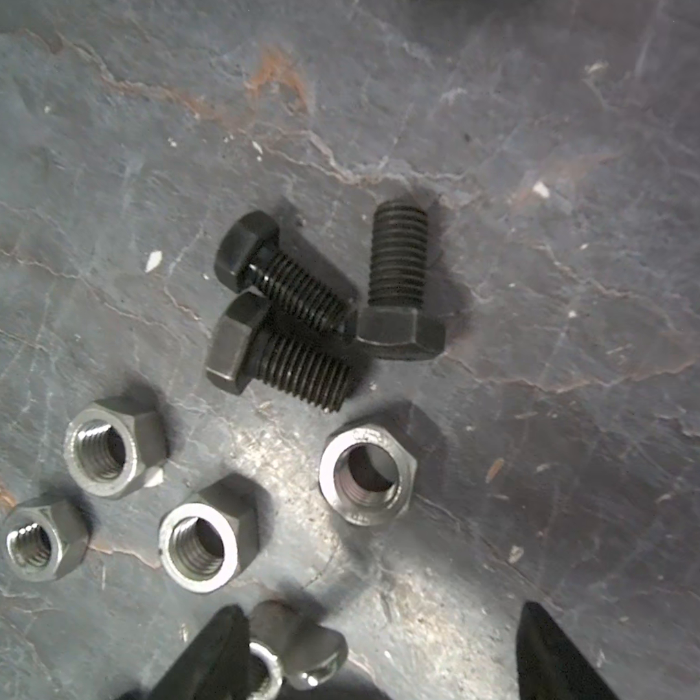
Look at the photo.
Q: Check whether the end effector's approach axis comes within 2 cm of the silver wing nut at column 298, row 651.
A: No.
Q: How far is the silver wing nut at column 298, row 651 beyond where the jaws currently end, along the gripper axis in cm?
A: Around 1.5 cm.
